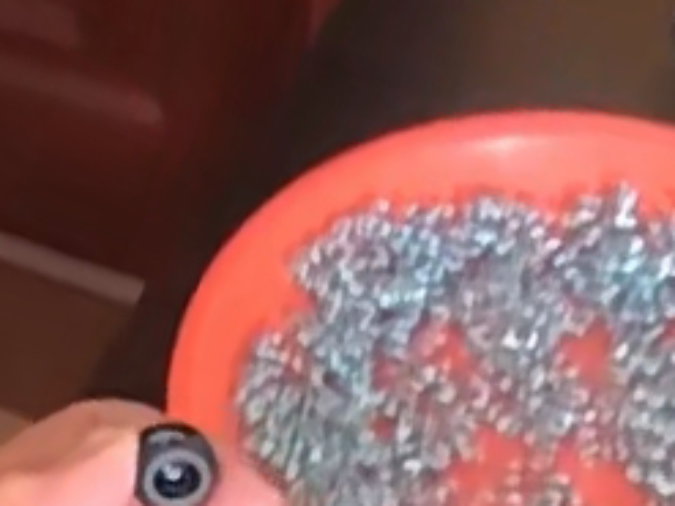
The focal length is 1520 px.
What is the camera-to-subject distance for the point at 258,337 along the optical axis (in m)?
0.394

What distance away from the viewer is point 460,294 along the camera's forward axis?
419 millimetres

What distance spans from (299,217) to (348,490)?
0.080m

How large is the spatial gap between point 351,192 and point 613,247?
71mm

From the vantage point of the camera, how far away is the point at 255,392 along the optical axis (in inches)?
14.85

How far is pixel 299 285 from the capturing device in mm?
406

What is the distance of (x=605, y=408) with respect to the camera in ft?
1.309

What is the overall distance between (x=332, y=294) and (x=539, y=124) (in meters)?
0.077

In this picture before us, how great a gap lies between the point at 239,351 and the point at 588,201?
0.356 feet

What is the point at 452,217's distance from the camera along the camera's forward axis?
42.7 cm

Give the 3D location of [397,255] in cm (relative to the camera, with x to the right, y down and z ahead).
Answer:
(1.6, 0.1, 41.9)

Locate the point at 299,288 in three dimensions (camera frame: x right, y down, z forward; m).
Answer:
(-0.010, 0.009, 0.406)

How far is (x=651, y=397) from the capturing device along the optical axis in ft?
1.317

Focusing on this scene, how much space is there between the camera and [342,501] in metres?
0.372

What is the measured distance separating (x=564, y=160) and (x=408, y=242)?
0.165 ft

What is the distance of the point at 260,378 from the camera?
0.379 metres

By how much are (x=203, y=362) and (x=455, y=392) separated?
6.5 centimetres

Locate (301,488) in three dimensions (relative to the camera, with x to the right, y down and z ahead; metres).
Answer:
(-0.009, 0.057, 0.371)
